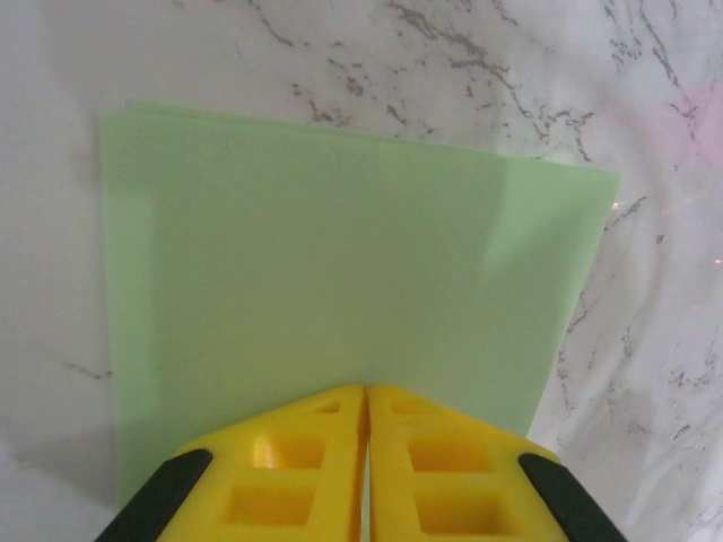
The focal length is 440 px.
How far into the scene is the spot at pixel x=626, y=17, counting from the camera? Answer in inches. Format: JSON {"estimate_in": 3.8}
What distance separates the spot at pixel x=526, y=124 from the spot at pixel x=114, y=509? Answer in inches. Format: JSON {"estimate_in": 4.1}
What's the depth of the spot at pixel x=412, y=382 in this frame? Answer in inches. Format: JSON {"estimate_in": 3.8}
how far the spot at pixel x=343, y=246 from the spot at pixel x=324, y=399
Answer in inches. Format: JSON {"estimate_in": 1.1}
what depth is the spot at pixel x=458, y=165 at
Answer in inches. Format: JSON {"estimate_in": 3.3}
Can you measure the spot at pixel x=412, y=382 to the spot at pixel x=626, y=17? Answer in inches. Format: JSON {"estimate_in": 3.7}
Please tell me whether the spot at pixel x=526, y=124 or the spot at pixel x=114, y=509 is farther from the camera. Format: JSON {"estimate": "spot at pixel x=526, y=124"}
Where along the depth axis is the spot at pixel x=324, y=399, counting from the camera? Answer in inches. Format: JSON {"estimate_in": 3.2}
